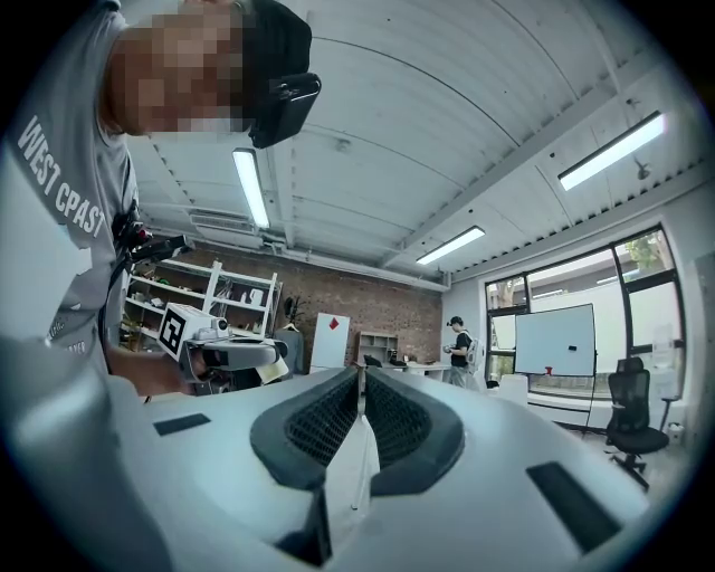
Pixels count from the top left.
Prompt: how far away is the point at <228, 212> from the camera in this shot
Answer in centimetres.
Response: 206.1 centimetres

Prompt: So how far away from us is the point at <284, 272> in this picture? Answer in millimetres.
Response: 2920 millimetres

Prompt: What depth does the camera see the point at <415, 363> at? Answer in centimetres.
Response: 323.6 centimetres

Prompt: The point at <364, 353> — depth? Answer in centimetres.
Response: 316.6 centimetres

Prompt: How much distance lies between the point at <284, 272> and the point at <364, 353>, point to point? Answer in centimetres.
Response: 218.2 centimetres

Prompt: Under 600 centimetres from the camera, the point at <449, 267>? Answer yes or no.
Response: yes

